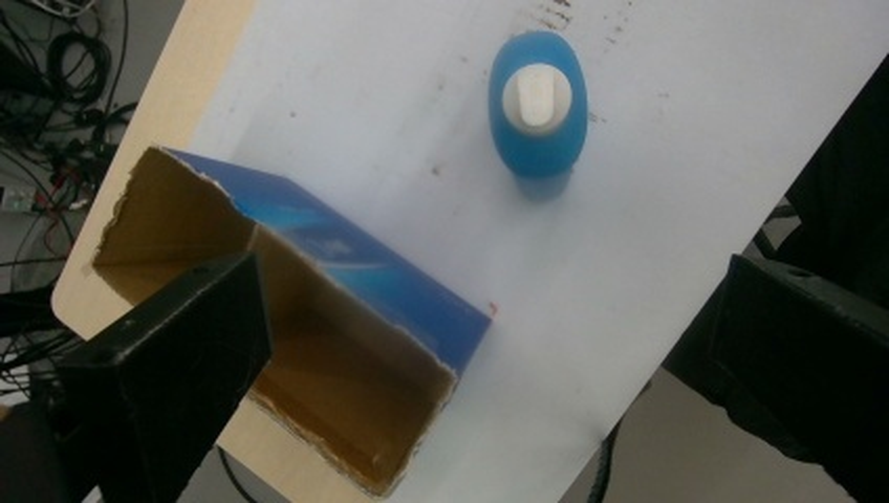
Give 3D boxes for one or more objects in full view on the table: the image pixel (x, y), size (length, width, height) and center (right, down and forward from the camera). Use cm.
blue pump bottle: [537, 93]; [7.9, 4.8, 19.8]; [6.3, -8.2, 30.4] cm
blue cardboard box: [367, 348]; [26.0, 11.5, 16.5]; [-10.2, 3.5, 36.3] cm

